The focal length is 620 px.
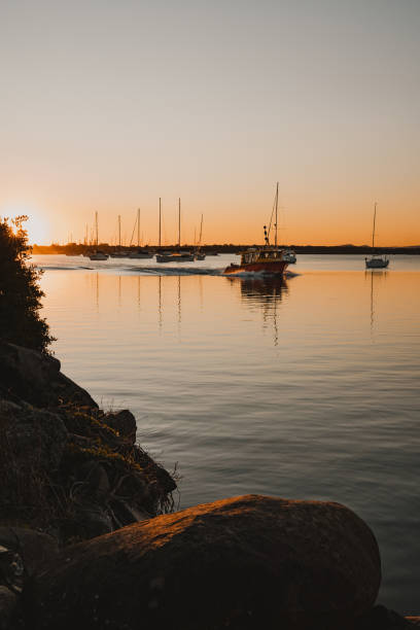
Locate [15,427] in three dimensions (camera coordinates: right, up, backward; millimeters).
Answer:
(-2324, -1350, -7371)

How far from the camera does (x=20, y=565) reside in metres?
4.74

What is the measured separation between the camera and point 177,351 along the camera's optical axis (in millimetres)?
23125

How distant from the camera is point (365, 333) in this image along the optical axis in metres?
28.6

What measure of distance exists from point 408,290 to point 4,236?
52.1 metres

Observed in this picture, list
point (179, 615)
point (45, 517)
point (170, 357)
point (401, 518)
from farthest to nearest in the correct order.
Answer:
point (170, 357), point (401, 518), point (45, 517), point (179, 615)

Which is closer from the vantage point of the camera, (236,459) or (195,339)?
(236,459)

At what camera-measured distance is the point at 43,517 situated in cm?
655

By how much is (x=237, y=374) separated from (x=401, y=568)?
1171 cm

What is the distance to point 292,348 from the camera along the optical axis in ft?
77.7

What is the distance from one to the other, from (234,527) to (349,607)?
929 millimetres

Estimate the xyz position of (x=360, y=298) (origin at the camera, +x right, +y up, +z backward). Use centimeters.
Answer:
(1240, 140, -5062)

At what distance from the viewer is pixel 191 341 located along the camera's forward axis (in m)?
25.9

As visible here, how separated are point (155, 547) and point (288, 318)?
101 feet

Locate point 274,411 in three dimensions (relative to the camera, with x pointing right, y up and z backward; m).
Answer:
(1.46, -2.18, -13.94)

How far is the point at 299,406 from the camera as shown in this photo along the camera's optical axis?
14.4m

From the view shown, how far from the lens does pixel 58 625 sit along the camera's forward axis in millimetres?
3953

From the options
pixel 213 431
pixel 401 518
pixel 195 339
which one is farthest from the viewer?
pixel 195 339

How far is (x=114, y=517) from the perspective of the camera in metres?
7.43

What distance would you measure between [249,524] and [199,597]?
662 mm

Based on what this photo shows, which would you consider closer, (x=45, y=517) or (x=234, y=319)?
(x=45, y=517)

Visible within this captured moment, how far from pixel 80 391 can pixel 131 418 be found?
1154mm
